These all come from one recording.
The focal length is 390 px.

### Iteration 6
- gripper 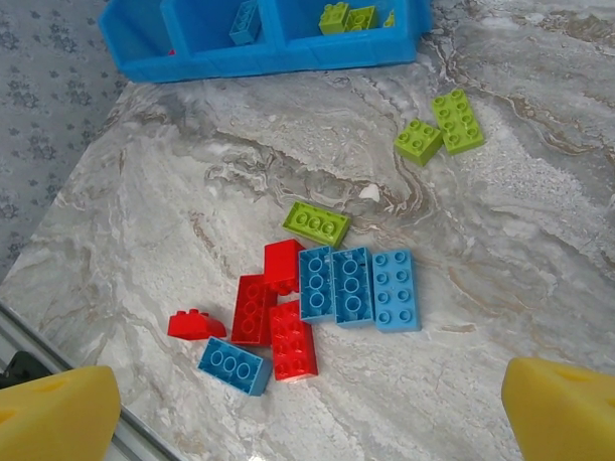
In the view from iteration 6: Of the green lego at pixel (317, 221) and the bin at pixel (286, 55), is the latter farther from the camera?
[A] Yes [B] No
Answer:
[A] Yes
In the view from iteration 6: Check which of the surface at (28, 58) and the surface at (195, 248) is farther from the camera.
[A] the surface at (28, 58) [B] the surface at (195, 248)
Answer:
[A] the surface at (28, 58)

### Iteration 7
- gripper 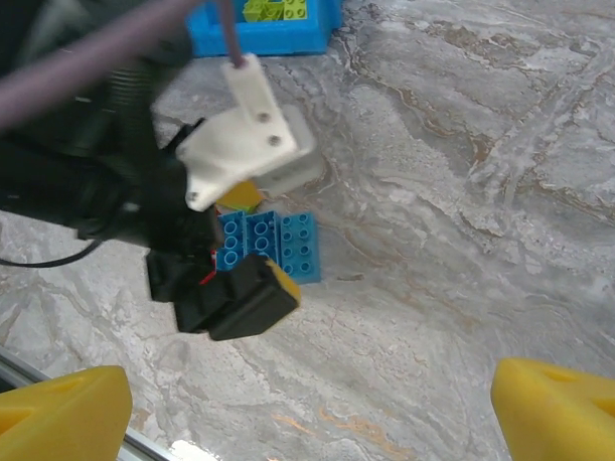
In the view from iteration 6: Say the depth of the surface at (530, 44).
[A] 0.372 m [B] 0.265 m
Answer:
[A] 0.372 m
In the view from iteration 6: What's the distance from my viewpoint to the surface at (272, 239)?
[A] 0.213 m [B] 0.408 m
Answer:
[B] 0.408 m
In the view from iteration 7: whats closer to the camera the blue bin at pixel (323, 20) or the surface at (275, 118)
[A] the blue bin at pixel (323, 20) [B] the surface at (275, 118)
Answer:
[B] the surface at (275, 118)
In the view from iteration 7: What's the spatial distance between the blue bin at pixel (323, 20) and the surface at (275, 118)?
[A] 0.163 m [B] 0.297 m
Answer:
[B] 0.297 m
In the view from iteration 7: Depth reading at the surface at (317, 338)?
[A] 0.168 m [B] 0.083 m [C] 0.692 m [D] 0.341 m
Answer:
[D] 0.341 m
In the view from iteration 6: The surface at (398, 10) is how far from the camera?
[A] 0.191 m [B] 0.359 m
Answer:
[B] 0.359 m
